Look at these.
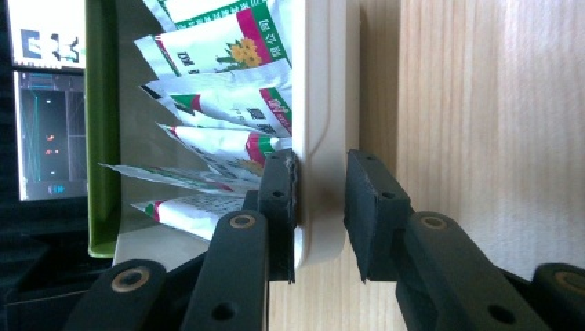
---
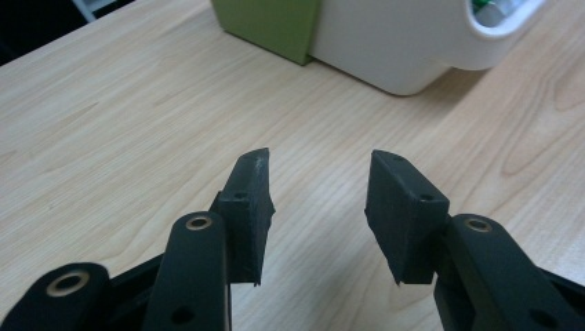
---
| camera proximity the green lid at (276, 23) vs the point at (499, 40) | point at (499, 40) |
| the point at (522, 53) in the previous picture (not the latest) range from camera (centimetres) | 9.4 |
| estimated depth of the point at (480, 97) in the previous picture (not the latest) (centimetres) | 10.6 |
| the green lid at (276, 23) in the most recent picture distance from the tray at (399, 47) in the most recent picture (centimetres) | 10.1 |
